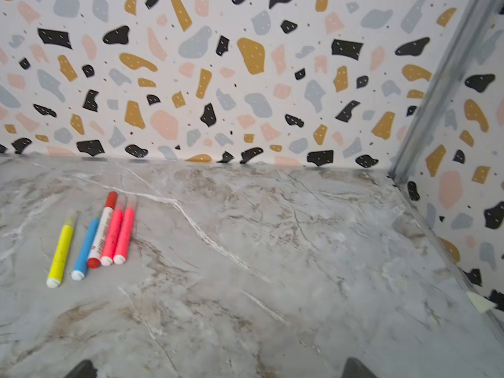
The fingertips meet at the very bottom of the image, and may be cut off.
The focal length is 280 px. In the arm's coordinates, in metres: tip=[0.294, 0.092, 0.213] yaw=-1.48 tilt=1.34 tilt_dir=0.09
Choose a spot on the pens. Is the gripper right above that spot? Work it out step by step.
Pens: pixel (86, 247)
Going straight down, the gripper lands: below the picture
Offset right in the picture ≈ -0.181 m
Offset up in the picture ≈ 0.227 m
Picture right, in the arm's axes = (cos(yaw), sin(yaw)) = (cos(-1.48), sin(-1.48)) = (0.091, -0.996)
Picture up, in the arm's axes = (-sin(yaw), cos(yaw)) = (0.996, 0.091)
Move = offset right * picture right + offset up * picture up = -0.181 * (0.091, -0.996) + 0.227 * (0.996, 0.091) = (0.210, 0.201) m
Goal = tip + move = (0.294, 0.092) + (0.210, 0.201) = (0.504, 0.293) m
Length of the move = sqrt(0.210^2 + 0.201^2) = 0.291 m
Lined up (within 0.02 m)? 0.291 >= 0.02, so no
